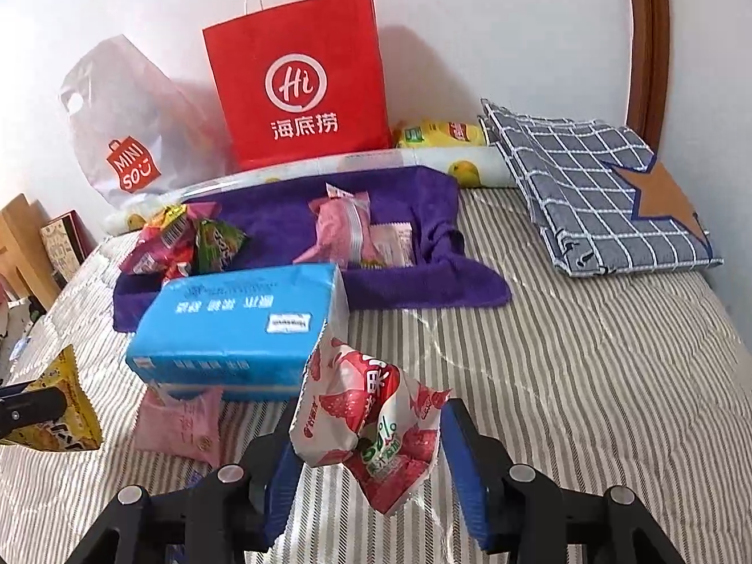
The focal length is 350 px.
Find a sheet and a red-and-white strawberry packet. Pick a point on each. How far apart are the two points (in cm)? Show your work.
Sheet: pixel (629, 380), depth: about 21.4 cm
Red-and-white strawberry packet: pixel (363, 414), depth: about 11.0 cm
Offset in the image plane: about 20.0 cm
Depth offset = 21.4 - 11.0 = 10.4 cm
Straight-line distance = sqrt(offset in the image plane^2 + depth offset^2) = sqrt(20.0^2 + 10.4^2) = 22.5 cm
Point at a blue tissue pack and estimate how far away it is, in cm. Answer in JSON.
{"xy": [236, 331], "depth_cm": 20.8}
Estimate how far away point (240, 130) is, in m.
0.43
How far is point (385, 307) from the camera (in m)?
0.29
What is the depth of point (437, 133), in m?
0.47
